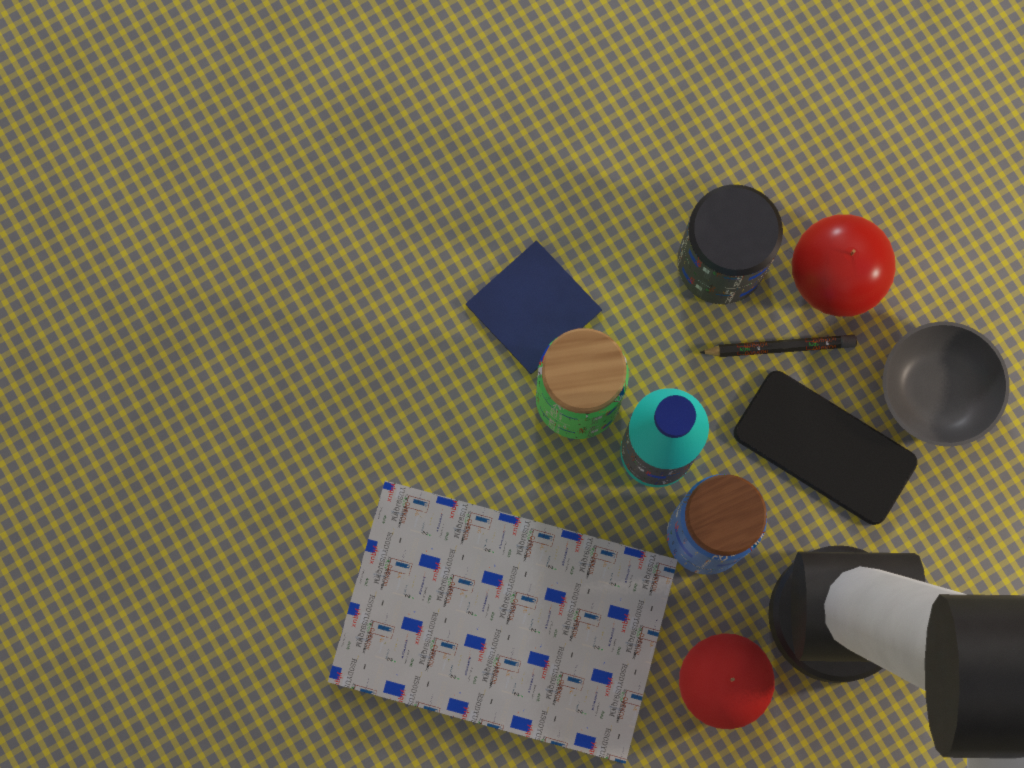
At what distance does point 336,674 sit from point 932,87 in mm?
701

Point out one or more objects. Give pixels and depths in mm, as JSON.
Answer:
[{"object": "tile", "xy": [532, 305], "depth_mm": 1667}, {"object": "bottle", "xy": [664, 437], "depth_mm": 1491}]

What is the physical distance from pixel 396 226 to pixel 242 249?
130 millimetres

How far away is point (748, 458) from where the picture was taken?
5.410 ft

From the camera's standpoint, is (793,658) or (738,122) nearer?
(793,658)

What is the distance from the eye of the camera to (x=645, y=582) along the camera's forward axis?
1614 millimetres

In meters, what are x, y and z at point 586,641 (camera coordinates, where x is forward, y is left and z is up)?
(1.606, -0.060, -0.206)

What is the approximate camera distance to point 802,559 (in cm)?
150.6

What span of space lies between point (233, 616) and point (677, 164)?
0.526 metres

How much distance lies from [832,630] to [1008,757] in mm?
450

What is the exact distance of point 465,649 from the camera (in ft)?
5.262

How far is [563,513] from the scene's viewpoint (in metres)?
1.640

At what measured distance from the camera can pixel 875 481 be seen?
1.638 m

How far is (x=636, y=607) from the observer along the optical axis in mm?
1611

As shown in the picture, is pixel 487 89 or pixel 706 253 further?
pixel 487 89

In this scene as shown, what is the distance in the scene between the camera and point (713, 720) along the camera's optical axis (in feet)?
5.120

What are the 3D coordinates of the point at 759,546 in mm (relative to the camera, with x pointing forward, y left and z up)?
(1636, -202, -132)
